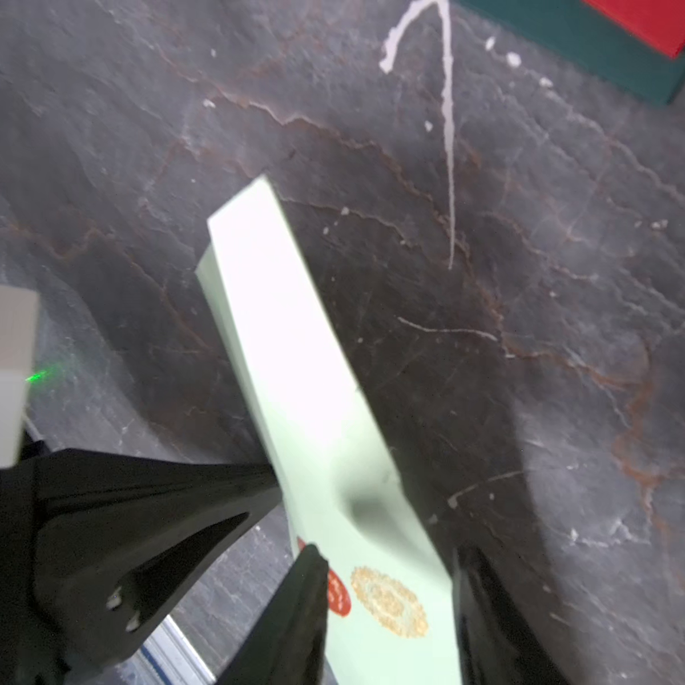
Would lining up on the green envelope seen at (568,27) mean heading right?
yep
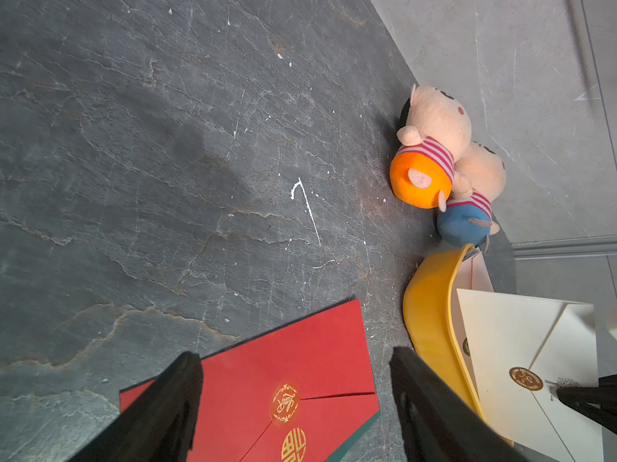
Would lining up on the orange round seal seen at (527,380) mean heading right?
yep
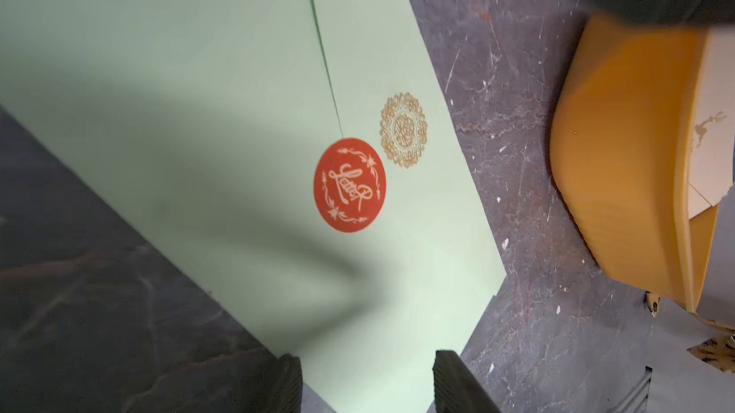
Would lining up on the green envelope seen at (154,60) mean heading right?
nope
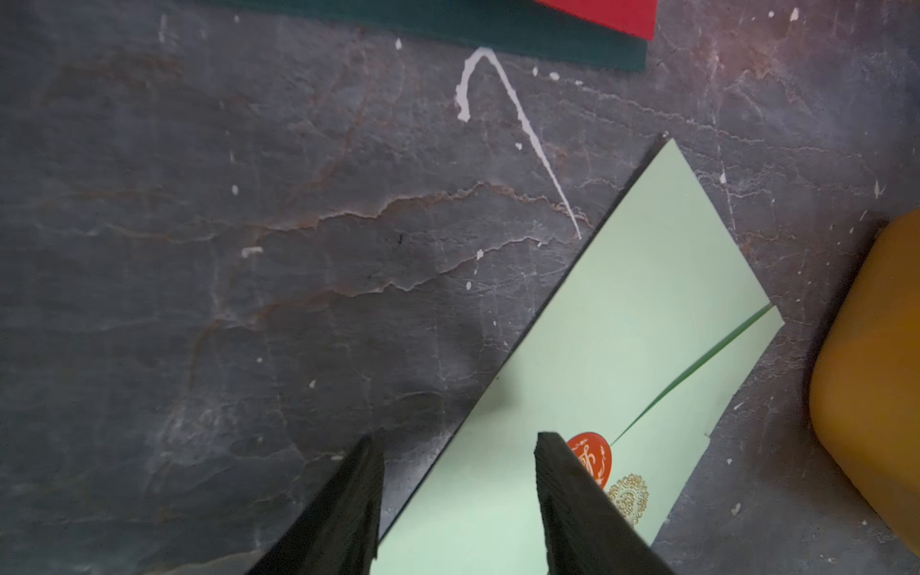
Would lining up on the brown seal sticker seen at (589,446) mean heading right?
yep
